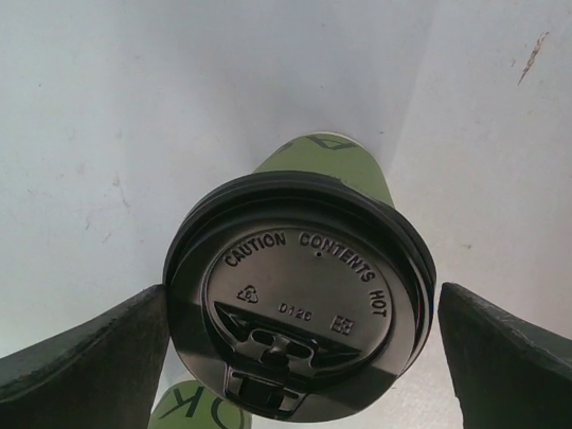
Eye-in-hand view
the lid near (x=299, y=279) distance to camera: 13.3 cm
